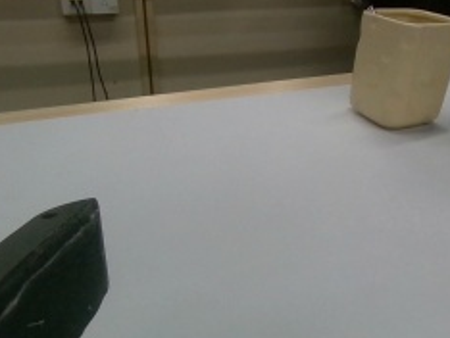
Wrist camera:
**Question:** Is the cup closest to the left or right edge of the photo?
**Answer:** right

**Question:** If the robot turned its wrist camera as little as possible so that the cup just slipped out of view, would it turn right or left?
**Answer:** left

